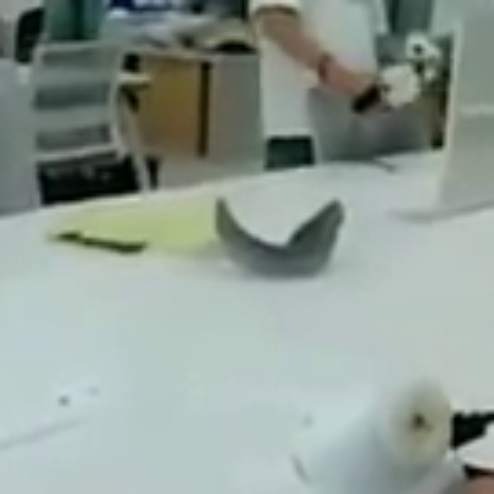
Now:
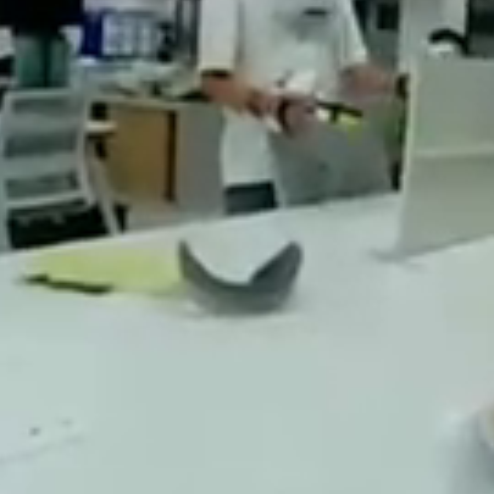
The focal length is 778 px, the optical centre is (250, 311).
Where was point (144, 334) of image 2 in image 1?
[178, 296]
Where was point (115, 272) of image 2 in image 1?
[150, 230]
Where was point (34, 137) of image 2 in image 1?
[66, 89]
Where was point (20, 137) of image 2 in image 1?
[50, 89]
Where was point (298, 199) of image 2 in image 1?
[336, 155]
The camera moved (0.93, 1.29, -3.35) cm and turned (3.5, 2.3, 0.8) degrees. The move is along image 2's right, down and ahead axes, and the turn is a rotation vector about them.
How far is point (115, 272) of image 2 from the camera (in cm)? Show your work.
Match in image 1: (150, 230)
Lens distortion: small
Corrected for the turn = (150, 230) rotated by (-3.5, -2.3, -0.8) degrees = (118, 279)
Parallax in y = 279 − 272 = 7 px, too small to triangulate
Depth ≈ 119.9 cm
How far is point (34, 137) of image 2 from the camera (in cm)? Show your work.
Match in image 1: (66, 89)
Lens distortion: too large to triangulate
Depth ≈ 316.0 cm
